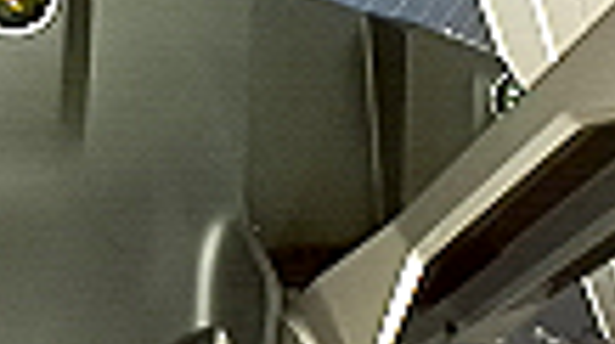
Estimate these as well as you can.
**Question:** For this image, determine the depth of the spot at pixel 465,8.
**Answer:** about 102.7 centimetres

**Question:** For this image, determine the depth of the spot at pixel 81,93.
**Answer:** about 29.9 centimetres

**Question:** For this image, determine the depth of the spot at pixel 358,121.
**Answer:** about 51.0 centimetres

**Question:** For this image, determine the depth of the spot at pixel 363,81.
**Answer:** about 52.1 centimetres

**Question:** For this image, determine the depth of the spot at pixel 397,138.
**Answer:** about 50.6 centimetres

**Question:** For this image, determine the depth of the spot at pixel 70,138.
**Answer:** about 29.6 centimetres

